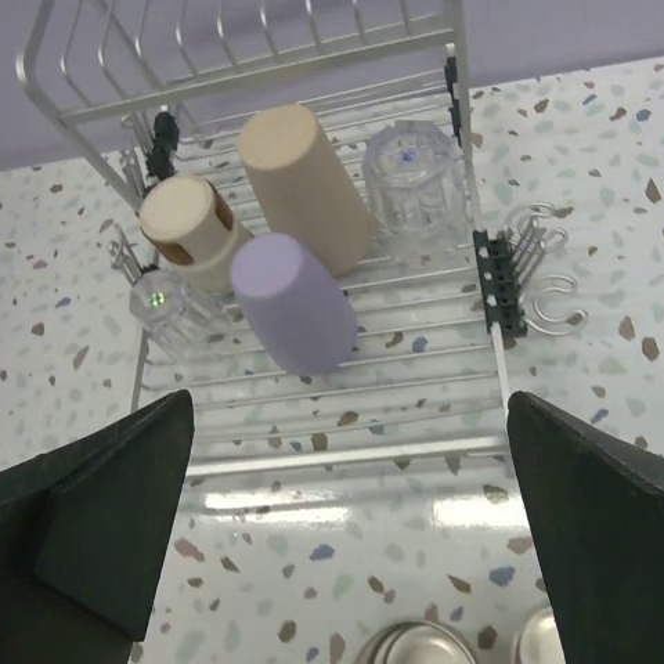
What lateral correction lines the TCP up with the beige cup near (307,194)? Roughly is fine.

0.03 m left.

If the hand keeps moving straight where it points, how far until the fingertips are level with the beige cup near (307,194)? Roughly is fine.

0.25 m.

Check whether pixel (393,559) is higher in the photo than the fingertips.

No.

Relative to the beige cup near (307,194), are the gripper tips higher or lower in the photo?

Lower.

